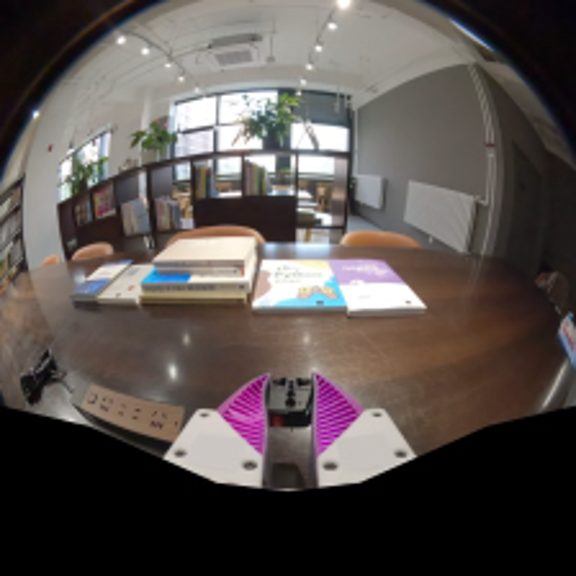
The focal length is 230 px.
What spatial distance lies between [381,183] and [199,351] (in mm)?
4841

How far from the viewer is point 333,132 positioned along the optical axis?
16.555 ft

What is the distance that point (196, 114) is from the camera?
4425 mm

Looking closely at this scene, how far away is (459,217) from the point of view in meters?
2.014

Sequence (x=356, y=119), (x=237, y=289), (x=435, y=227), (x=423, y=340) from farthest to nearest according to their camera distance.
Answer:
(x=356, y=119) → (x=435, y=227) → (x=237, y=289) → (x=423, y=340)

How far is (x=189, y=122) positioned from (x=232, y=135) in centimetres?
143.7

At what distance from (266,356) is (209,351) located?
0.098 m

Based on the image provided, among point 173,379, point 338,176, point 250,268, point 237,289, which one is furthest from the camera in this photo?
point 338,176

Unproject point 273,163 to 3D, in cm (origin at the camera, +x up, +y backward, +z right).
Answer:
(313.7, -507.9, -37.1)

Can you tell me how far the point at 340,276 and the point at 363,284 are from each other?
6.7cm

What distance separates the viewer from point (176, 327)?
1.324 ft

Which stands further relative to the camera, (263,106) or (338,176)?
(338,176)

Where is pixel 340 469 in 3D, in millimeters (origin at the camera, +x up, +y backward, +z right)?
(-65, -58, 19)

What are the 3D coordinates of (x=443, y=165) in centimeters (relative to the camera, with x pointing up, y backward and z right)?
(167.7, -217.6, 214.1)

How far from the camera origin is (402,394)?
0.276 metres

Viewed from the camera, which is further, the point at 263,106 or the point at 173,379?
the point at 263,106

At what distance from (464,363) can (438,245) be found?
3.044m

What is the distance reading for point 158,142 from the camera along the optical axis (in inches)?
56.12

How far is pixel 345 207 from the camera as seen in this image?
1637 mm

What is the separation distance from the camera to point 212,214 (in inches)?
60.98

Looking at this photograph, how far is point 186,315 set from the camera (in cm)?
44.1

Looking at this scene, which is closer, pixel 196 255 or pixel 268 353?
pixel 268 353

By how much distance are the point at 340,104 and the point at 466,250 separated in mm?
5347
